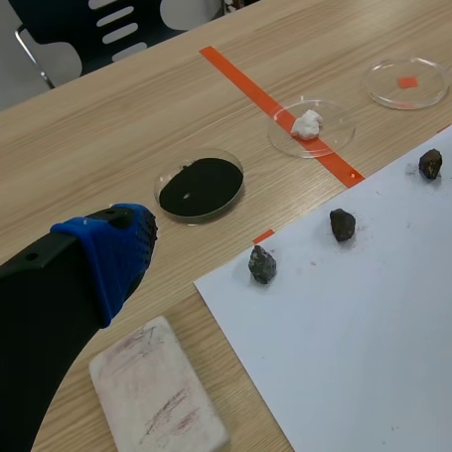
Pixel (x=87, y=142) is 0cm above the tabletop.
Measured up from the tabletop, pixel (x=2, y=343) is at 22cm.
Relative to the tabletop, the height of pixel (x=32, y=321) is 22cm.
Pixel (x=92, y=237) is 21cm above the tabletop.
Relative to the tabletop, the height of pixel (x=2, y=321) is 22cm.
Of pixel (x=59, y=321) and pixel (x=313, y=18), pixel (x=313, y=18) is lower.
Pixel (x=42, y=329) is 21cm above the tabletop.
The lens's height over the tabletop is 28cm.
